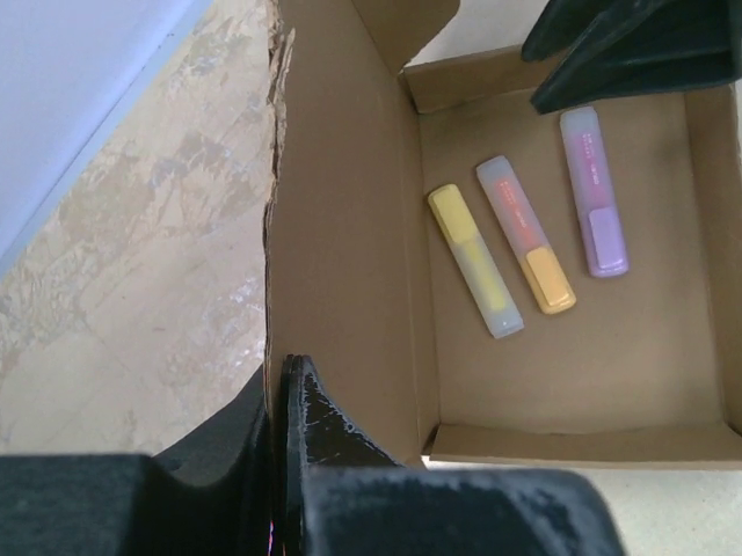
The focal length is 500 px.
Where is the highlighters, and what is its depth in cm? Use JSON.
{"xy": [525, 232], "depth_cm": 34.5}
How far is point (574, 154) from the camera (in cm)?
33.8
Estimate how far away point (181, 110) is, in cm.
47.7
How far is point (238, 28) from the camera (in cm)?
46.2
